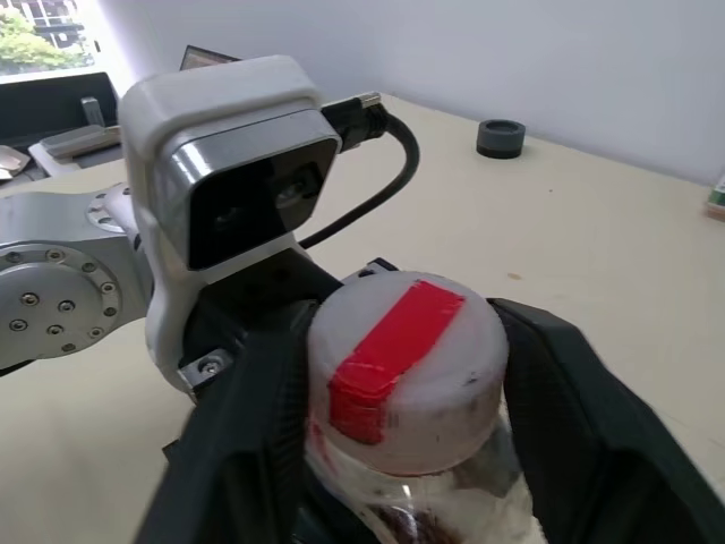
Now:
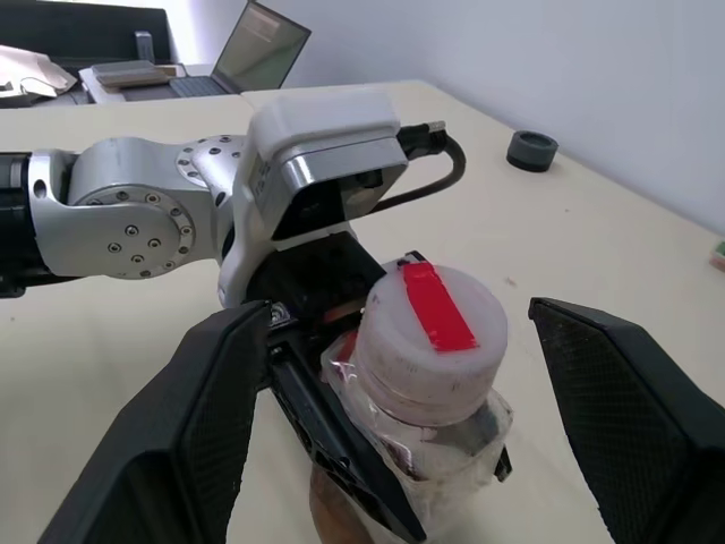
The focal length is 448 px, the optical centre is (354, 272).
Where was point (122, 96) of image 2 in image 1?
[76, 165]
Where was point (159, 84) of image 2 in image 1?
[111, 146]
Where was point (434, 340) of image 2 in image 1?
moved
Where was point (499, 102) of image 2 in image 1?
[455, 97]
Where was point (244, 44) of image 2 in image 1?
hidden
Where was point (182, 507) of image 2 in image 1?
on the gripper
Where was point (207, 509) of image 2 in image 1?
on the gripper
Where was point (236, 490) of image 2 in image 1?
on the gripper
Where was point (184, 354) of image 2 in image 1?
on the gripper
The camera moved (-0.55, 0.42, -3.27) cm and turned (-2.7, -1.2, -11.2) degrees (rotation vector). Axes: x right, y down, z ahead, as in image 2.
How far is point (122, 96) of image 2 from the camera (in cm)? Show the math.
Match in image 1: (76, 165)
Lens distortion: small
Corrected for the turn = (76, 165) rotated by (2.7, 1.2, 11.2) degrees = (113, 92)
Parallax in x = 113 - 122 = -9 px, too small to triangulate
Depth by eye ≈ 99.0 cm
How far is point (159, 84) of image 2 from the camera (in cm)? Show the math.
Match in image 1: (111, 146)
Lens distortion: small
Corrected for the turn = (111, 146) rotated by (2.7, 1.2, 11.2) degrees = (150, 80)
Parallax in x = 150 - 159 = -9 px, too small to triangulate
Depth by eye ≈ 105.6 cm
